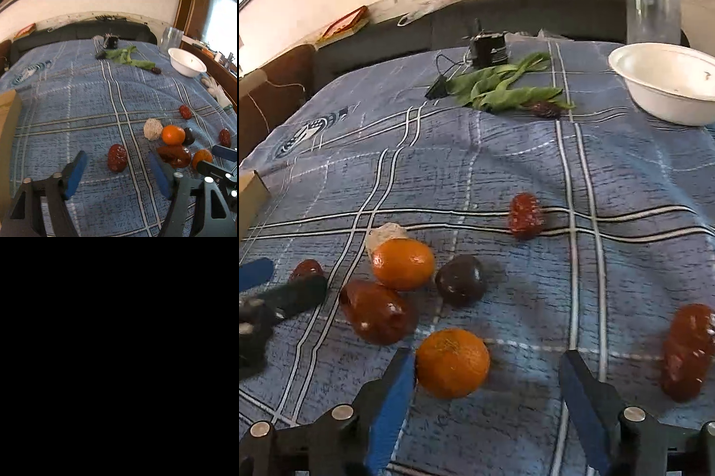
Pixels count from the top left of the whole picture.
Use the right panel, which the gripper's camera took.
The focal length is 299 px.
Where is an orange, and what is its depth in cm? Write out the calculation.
Position in the image: (453, 362)
Endpoints: (450, 328), (456, 398)
Size in the image = √((456 - 450)² + (398 - 328)²) = 70 px
True size ≈ 2.8 cm
Distance = focal length · true size / size in the image = 299 · 2.8 / 70 = 12.0 cm
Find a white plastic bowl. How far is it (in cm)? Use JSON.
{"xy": [677, 84], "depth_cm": 23.4}
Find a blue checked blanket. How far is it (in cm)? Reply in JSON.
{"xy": [637, 194], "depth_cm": 16.0}
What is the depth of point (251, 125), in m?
1.046
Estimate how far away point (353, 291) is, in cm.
14.2
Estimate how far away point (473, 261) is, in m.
0.150
